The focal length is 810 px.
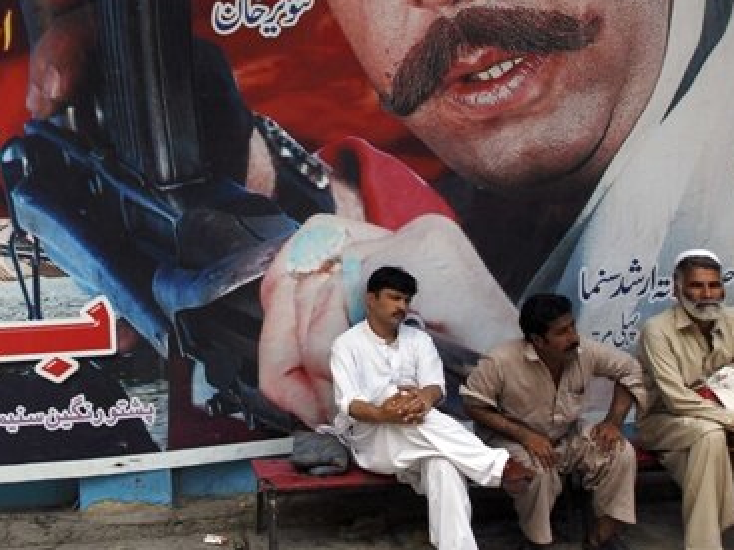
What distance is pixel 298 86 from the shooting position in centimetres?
370

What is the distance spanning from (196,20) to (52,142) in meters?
0.85

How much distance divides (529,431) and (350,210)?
123 centimetres

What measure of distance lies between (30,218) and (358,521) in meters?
2.00

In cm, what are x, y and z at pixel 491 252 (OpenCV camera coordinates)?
(58, -12, 402)

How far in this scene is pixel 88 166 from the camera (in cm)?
348

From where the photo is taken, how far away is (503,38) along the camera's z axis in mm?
3933

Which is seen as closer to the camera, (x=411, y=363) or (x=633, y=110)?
(x=411, y=363)

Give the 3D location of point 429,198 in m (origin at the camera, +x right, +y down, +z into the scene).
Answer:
(0.29, -0.37, 3.92)

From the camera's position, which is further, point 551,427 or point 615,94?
point 615,94

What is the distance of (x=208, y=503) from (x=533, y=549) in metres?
1.45

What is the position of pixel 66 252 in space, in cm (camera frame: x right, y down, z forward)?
(-134, -10, 348)

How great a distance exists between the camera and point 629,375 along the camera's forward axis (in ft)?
11.8

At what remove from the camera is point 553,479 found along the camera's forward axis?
3.39 metres

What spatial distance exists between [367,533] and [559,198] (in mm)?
1821

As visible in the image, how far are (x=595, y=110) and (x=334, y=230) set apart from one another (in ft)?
4.70

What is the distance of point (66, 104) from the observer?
344 centimetres

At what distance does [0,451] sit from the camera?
349 cm

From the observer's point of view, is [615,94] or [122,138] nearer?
[122,138]

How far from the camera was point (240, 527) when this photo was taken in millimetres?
3677

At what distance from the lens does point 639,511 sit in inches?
161
